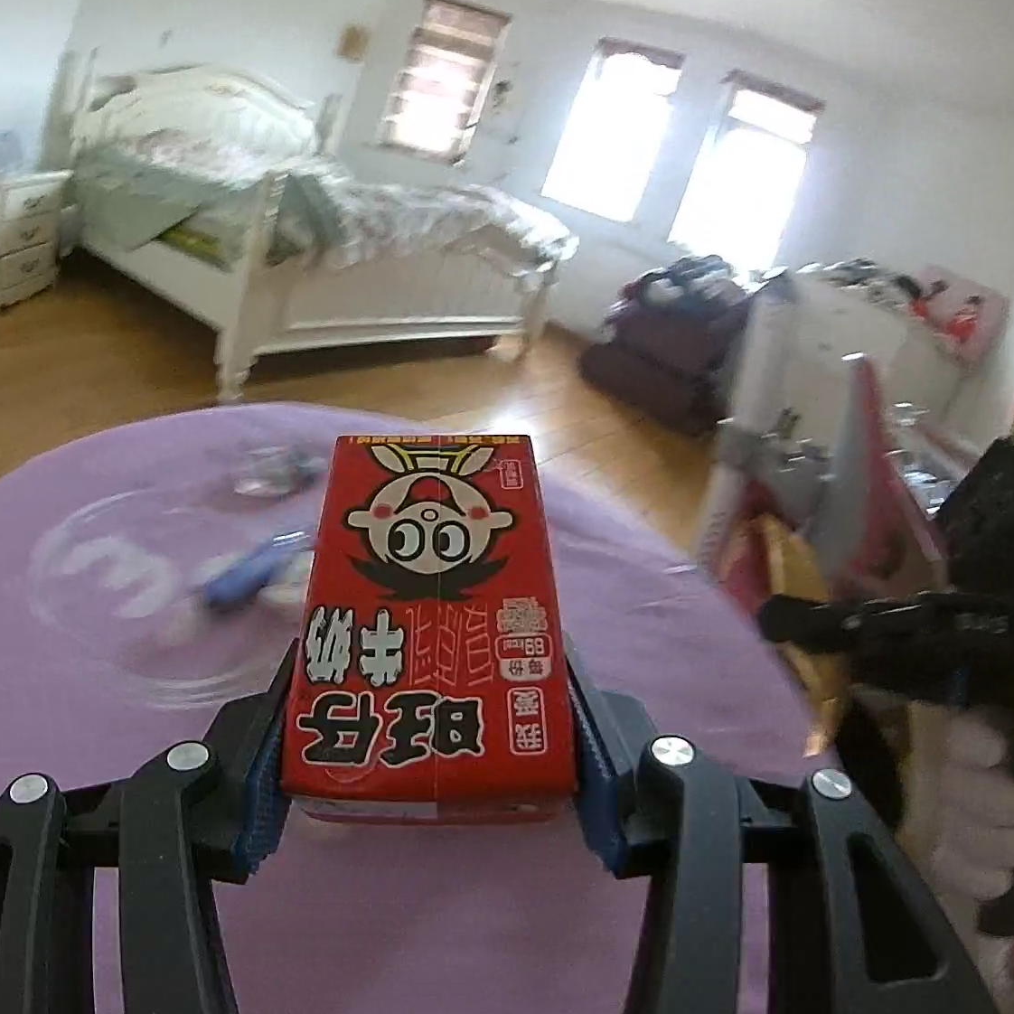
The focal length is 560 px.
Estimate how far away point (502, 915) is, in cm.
16.9
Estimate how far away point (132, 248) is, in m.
1.786
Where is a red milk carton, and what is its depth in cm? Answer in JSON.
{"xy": [431, 677], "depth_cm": 9.2}
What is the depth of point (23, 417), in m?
1.225
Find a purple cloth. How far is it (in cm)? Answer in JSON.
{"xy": [416, 954], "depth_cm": 14.9}
